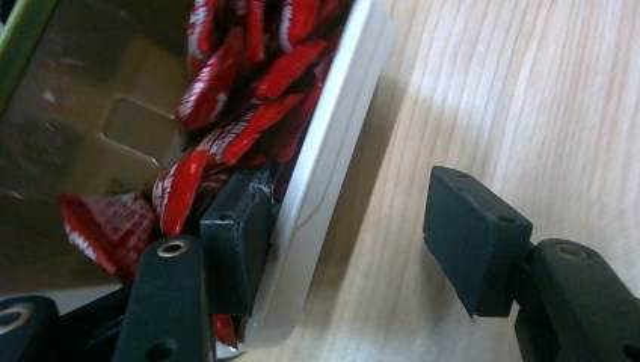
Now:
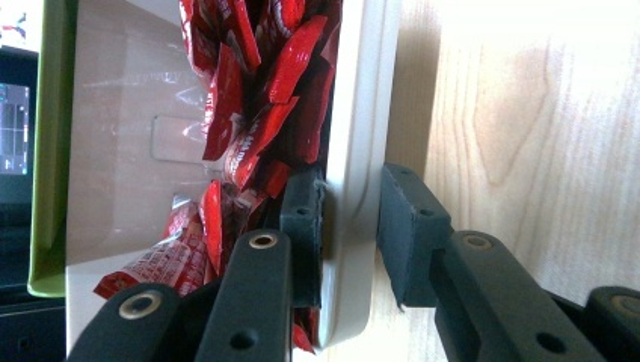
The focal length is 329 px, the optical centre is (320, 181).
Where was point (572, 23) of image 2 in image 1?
out of view
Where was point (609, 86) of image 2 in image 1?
out of view
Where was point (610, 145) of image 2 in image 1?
out of view
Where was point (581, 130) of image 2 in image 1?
out of view
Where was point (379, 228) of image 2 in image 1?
on the gripper
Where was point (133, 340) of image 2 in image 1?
on the gripper
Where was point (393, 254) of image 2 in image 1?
on the gripper
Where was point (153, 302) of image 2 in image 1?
on the gripper
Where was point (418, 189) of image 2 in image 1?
on the gripper
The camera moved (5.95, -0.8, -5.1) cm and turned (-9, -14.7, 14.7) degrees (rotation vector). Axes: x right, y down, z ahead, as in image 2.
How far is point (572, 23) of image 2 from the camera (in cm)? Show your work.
Same point in image 1: out of view, so can't triangulate
Depth ≈ 9.3 cm
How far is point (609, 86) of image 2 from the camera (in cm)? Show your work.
Same point in image 1: out of view, so can't triangulate
Depth ≈ 8.6 cm
